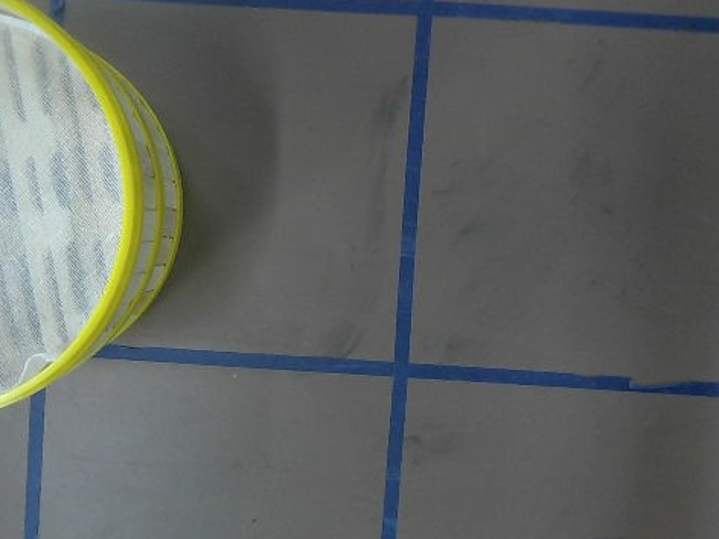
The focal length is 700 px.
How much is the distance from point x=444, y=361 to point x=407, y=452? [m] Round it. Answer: They're about 0.07m apart.
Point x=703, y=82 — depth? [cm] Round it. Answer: Estimated at 47cm.
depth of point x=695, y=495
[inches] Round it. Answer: 19in from the camera.
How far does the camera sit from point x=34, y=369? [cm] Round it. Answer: Point x=34, y=369 sits about 36cm away.
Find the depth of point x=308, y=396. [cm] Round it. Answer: It's about 47cm away.
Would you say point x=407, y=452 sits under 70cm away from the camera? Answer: yes
